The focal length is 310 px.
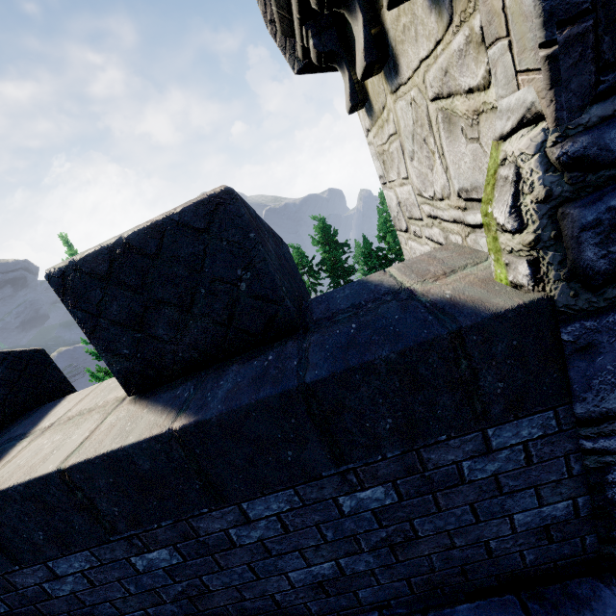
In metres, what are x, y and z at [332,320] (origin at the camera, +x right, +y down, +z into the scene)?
(0.16, 0.08, 1.96)

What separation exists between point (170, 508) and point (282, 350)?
1.04 meters

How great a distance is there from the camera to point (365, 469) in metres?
1.57

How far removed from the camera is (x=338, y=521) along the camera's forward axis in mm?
1688

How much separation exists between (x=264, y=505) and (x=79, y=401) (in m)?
1.99

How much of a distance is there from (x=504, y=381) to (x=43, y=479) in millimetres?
2377

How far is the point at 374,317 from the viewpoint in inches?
68.1

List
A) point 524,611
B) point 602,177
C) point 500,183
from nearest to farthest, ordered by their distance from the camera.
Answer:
point 602,177
point 500,183
point 524,611

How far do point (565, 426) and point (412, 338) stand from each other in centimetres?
87

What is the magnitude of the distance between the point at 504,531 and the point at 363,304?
1470mm

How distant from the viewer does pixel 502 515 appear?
1.64m

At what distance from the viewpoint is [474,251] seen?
6.66 feet

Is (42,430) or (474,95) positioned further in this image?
(42,430)

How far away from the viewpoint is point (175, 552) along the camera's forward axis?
180cm

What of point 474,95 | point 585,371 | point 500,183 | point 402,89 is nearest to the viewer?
point 500,183

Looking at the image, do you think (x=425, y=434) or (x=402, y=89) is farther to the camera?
(x=402, y=89)

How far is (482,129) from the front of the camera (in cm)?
150

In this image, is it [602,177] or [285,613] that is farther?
[285,613]

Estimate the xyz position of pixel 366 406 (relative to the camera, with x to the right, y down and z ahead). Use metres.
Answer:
(0.27, 0.46, 1.44)

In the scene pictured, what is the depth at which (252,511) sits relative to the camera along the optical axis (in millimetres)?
1681

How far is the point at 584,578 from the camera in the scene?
5.58 feet

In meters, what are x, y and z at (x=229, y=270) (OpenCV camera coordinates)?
(-0.48, -0.23, 1.89)

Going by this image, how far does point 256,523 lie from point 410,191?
292 centimetres
